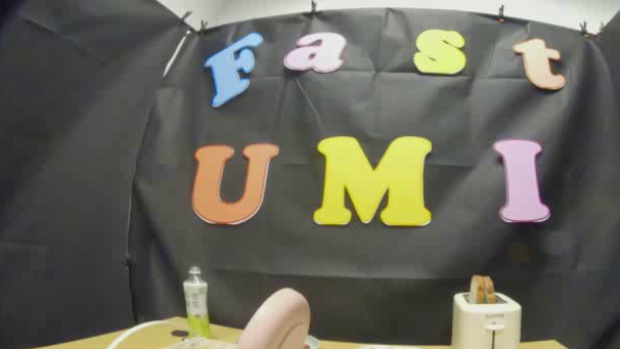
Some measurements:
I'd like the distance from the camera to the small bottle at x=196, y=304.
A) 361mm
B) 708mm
B
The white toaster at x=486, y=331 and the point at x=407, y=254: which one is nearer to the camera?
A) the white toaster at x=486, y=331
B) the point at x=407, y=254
A
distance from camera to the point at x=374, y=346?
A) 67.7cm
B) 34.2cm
A
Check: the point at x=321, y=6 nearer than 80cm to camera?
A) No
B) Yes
A
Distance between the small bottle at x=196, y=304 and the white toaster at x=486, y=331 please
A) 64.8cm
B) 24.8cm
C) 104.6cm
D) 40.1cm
A
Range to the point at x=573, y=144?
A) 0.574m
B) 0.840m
B
